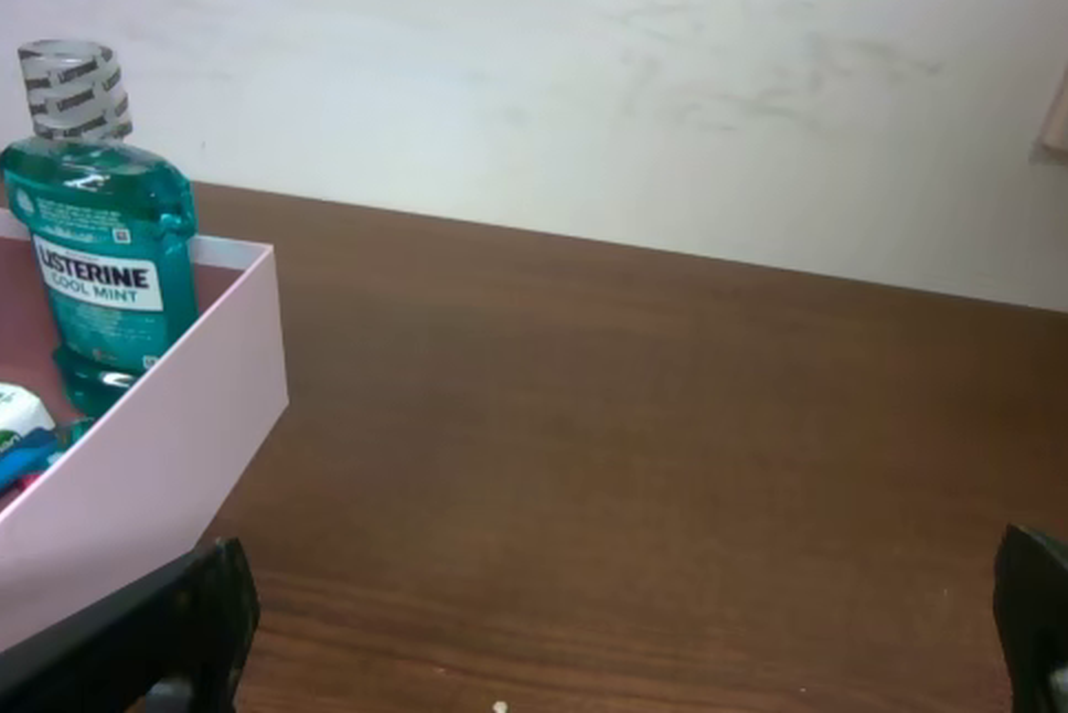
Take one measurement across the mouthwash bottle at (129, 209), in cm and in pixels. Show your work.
Physical size ≈ 6.9 cm
Opposite edges: (30, 240), (193, 190)
Size in pixels = √((193 - 30)² + (240 - 190)²) = 170 px
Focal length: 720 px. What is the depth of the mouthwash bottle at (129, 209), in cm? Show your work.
Distance from the camera = focal length × physical size / size in pixels = 720 × 6.9 / 170 = 29.2 cm
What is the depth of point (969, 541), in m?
0.36
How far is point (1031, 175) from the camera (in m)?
0.58
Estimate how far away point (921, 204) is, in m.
0.60
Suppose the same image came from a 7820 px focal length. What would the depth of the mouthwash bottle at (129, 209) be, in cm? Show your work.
Distance from the camera = focal length × physical size / size in pixels = 7820 × 6.9 / 170 = 317.4 cm
